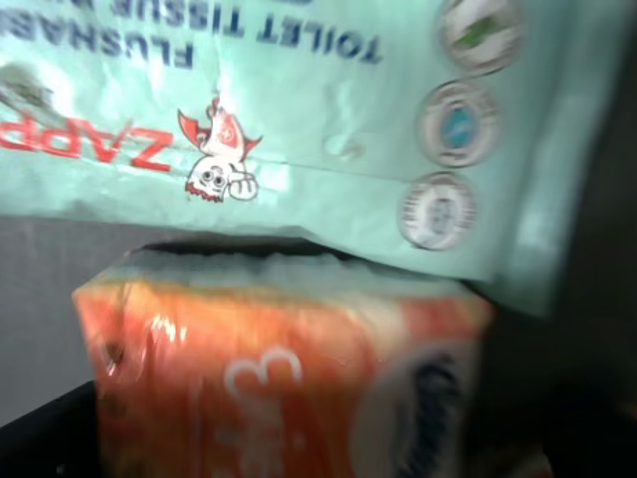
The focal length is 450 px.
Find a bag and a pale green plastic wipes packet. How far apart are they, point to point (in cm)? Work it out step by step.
Bag: at (283, 364), depth ≈ 7.5 cm
Pale green plastic wipes packet: at (372, 126), depth ≈ 7.4 cm
Difference in the image plane ≈ 4.2 cm
Depth difference = 7.5 − 7.4 = 0.1 cm
Straight-line distance = √(difference in the image plane² + depth difference²) = √(4.2² + 0.1²) = 4.2 cm
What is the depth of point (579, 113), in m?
0.082
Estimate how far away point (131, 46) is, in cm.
6.6
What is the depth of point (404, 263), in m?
0.083
